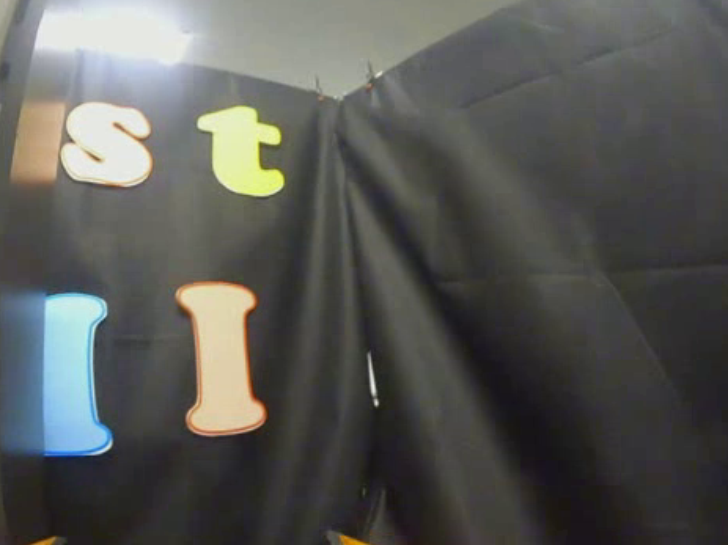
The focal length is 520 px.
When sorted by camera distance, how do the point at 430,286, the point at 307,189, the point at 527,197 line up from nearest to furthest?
1. the point at 527,197
2. the point at 430,286
3. the point at 307,189

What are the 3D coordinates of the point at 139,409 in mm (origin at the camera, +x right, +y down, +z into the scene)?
(-376, 265, 757)

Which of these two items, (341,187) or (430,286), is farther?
(341,187)

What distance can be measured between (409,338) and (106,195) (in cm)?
65.3

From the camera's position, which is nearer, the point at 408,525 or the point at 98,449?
the point at 98,449

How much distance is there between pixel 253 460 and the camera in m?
0.888

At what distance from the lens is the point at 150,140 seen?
92.9cm

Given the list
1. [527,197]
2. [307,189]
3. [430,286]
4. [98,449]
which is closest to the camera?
[98,449]

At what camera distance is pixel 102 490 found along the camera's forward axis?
679mm

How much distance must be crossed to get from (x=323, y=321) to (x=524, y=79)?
2.258 ft

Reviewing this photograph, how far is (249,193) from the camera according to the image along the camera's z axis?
3.450 ft

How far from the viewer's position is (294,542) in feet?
2.914

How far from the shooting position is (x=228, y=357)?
899 millimetres

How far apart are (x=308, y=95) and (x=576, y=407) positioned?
1.051 metres

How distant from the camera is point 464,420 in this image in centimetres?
83.4

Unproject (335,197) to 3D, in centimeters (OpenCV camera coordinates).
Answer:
(-6.1, -20.2, 118.4)

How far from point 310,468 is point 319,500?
82 millimetres

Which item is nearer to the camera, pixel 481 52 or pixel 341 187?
pixel 481 52

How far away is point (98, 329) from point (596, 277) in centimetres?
79.9

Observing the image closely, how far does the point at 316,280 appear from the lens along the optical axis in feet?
3.535

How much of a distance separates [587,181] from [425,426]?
1.811ft

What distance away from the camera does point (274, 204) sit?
108.7cm

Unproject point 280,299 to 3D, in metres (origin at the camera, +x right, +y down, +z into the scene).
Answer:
(-0.172, 0.063, 1.023)
